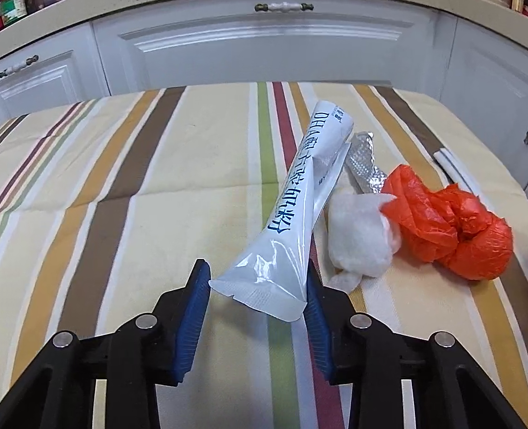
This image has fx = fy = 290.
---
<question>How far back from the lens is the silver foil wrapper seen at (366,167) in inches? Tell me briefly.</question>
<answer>Roughly 7.9 inches from the viewpoint.</answer>
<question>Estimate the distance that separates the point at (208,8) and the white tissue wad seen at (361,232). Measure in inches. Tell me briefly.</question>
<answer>20.5 inches or so.</answer>
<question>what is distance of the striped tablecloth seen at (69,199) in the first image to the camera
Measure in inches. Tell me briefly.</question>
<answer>Maybe 8.0 inches.</answer>
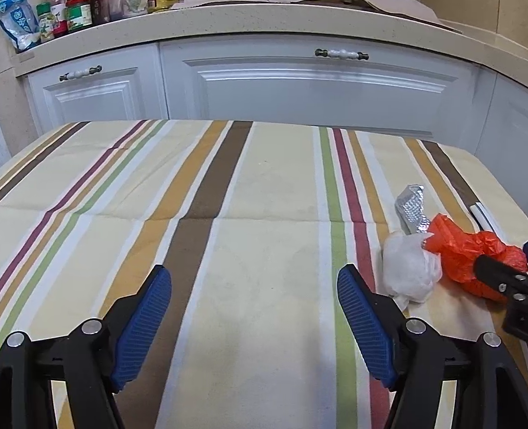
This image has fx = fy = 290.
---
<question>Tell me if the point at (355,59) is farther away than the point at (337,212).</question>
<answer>yes</answer>
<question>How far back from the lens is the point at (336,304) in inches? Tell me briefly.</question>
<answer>7.0 inches.</answer>
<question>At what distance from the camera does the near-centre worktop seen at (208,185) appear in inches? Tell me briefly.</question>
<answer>That's 11.1 inches.</answer>
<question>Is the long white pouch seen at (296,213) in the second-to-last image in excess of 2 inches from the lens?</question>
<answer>yes</answer>
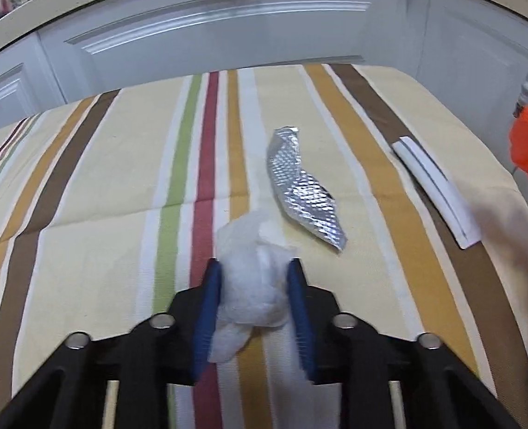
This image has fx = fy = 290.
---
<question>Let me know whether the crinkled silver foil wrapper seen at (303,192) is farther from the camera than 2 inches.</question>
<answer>yes</answer>
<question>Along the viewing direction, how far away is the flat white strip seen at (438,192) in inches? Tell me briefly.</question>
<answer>It's about 6.1 inches away.</answer>
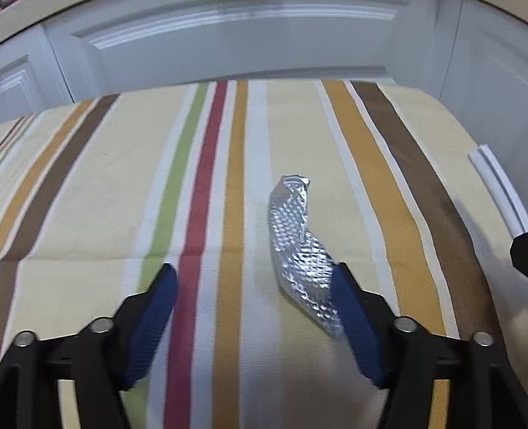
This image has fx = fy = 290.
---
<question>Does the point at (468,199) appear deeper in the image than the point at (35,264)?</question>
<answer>yes</answer>
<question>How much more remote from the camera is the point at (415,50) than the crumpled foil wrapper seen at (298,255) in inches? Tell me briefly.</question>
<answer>Approximately 14.6 inches.</answer>
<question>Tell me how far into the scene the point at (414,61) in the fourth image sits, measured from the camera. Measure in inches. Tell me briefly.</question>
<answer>About 20.6 inches from the camera.</answer>
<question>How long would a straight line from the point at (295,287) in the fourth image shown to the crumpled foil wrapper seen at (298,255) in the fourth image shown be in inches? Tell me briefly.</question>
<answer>About 0.6 inches apart.</answer>
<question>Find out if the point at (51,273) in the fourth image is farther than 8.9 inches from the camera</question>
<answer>no</answer>
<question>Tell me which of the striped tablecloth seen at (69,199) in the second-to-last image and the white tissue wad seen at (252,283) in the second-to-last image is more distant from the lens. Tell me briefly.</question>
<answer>The striped tablecloth is farther.</answer>
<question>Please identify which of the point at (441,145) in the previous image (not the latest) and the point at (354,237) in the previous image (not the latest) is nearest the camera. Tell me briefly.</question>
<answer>The point at (354,237) in the previous image (not the latest), by the look of it.</answer>
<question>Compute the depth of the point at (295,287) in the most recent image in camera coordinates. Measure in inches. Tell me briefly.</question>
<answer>Around 4.8 inches.</answer>
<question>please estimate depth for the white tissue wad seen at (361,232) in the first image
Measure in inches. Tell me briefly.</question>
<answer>Maybe 5.4 inches.</answer>
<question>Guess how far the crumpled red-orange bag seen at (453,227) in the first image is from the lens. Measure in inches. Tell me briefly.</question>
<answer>Estimated at 5.1 inches.</answer>
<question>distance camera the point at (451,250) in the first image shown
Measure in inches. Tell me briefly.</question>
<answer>I'd say 5.3 inches.</answer>
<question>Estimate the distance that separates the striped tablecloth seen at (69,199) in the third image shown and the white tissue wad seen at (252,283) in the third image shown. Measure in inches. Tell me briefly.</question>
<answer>Straight line: 6.5 inches.</answer>
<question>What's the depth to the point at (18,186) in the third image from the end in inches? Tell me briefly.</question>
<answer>Around 11.2 inches.</answer>
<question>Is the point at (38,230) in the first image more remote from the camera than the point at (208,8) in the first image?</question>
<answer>no</answer>
